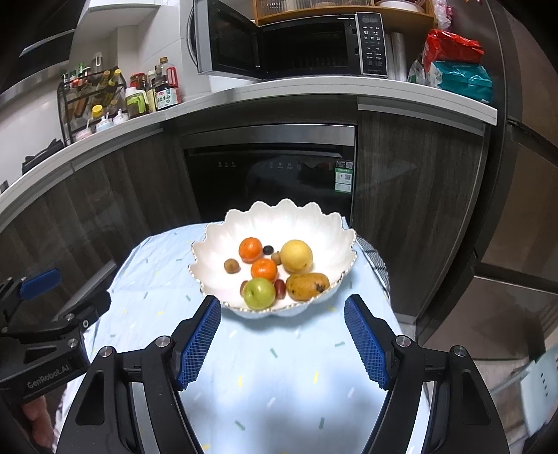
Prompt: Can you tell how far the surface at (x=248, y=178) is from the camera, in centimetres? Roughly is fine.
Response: 63 centimetres

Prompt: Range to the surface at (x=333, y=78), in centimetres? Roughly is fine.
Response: 35 centimetres

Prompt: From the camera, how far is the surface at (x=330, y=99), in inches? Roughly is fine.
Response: 16 inches

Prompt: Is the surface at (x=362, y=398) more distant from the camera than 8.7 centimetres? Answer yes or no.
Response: yes

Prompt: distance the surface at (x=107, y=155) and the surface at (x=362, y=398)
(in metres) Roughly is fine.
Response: 0.80 metres

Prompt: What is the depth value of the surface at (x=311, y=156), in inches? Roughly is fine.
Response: 20 inches

